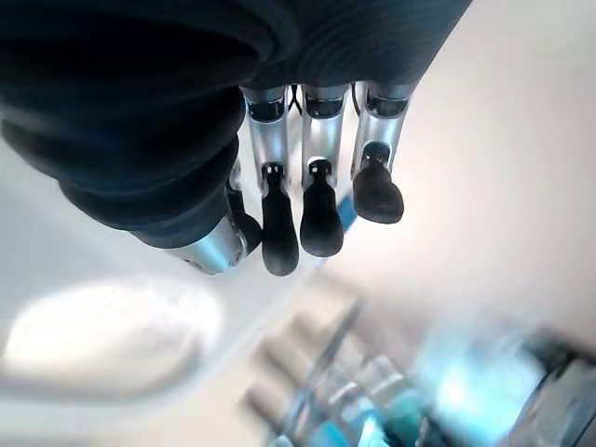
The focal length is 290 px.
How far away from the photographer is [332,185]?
0.436ft

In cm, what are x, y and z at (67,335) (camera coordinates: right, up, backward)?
(-13.8, -6.2, -18.9)

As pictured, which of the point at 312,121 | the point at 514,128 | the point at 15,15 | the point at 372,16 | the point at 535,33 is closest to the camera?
the point at 15,15

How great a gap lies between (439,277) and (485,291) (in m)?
0.132

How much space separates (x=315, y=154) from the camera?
0.439 feet

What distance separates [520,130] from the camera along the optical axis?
0.521 m

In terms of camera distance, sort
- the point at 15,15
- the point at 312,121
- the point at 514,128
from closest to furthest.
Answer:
the point at 15,15 < the point at 312,121 < the point at 514,128

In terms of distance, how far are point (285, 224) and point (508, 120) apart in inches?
23.44

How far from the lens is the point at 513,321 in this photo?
931 mm

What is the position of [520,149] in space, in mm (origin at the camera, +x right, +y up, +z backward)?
(434, 164, -545)

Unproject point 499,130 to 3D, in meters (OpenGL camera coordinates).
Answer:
(0.394, 0.197, -0.541)

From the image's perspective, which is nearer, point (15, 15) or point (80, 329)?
point (15, 15)

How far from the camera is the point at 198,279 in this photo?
0.237m

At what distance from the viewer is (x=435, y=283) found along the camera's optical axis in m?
1.021

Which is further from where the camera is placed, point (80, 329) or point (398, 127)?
point (80, 329)

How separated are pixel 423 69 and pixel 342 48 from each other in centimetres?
3.4

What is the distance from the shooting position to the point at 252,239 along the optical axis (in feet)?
0.395

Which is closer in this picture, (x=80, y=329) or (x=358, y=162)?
(x=358, y=162)

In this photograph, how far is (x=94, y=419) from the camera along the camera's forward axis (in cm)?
22.6

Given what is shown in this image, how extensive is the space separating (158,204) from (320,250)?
0.216 ft

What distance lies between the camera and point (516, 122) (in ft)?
1.690

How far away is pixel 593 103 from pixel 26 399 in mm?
736
